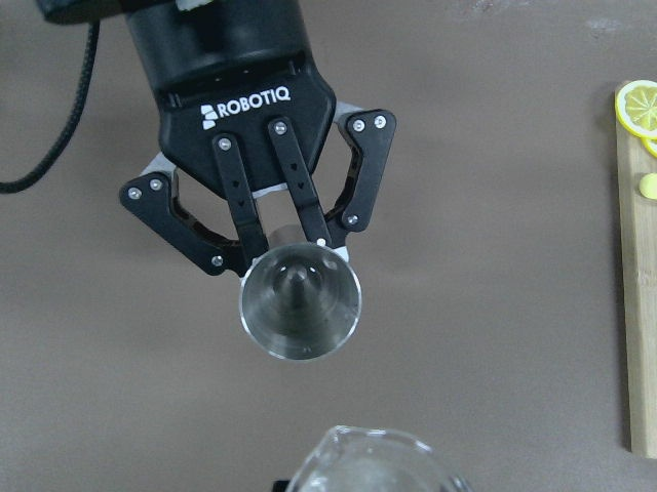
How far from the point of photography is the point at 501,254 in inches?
16.27

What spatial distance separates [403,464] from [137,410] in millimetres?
209

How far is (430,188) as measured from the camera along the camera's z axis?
16.57 inches

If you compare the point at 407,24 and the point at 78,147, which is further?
the point at 407,24

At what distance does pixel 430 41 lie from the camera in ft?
1.48

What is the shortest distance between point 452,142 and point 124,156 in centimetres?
28.8

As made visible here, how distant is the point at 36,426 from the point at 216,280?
0.562 feet

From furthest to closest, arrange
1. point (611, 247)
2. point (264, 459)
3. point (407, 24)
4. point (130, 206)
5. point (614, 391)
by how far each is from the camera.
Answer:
1. point (407, 24)
2. point (611, 247)
3. point (614, 391)
4. point (264, 459)
5. point (130, 206)

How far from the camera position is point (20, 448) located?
35.3 centimetres

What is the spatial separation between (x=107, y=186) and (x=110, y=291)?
0.294ft

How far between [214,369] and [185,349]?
0.03 m

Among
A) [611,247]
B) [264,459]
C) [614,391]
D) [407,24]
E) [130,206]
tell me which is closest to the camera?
[130,206]

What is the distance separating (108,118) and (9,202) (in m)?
0.11

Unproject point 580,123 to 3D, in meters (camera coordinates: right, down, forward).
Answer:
(0.235, -0.114, 0.445)

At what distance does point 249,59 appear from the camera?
0.19m

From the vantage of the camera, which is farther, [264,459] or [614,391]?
[614,391]

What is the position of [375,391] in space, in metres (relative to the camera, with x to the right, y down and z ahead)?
(0.037, 0.118, 0.382)

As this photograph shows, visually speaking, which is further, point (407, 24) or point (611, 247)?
point (407, 24)

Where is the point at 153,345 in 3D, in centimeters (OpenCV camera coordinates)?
(-13.9, 8.1, 37.6)

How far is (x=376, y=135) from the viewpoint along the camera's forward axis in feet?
0.70

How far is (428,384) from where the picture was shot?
0.39 metres

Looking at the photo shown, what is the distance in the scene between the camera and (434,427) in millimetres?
380

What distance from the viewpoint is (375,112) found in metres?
0.21
